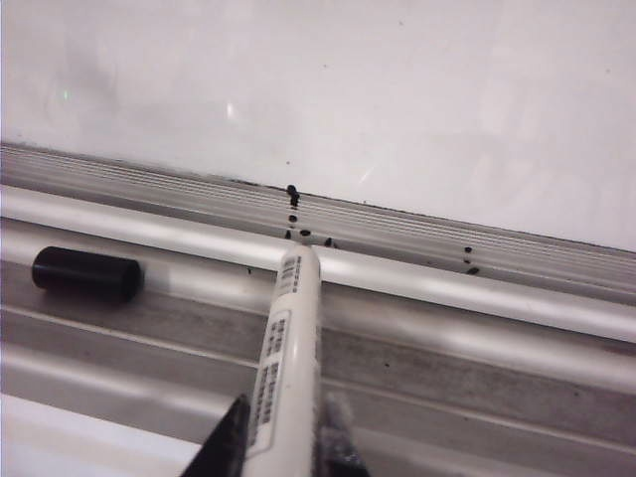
Input: If you guide a person facing the camera toward the whiteboard tray located at (x=496, y=307) by clock directions, with 12 straight ahead, is it closer to 3 o'clock or 9 o'clock?
Output: 9 o'clock
Input: Which image direction, left or right, takes a centred tool toward the whiteboard tray located at (x=496, y=307)?
Output: Right
